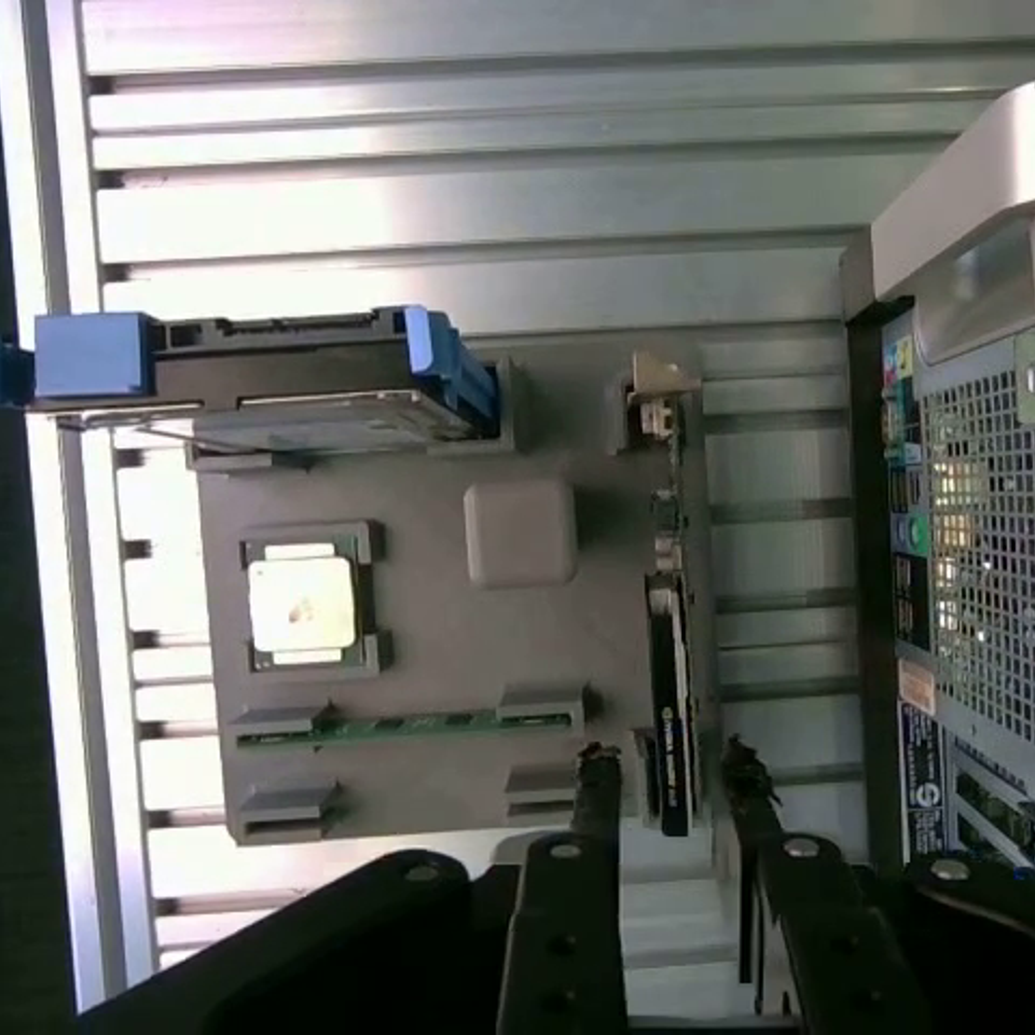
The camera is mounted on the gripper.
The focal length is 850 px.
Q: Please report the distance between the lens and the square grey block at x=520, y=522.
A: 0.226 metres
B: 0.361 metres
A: A
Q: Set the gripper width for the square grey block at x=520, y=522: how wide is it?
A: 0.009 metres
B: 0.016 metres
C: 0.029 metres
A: C
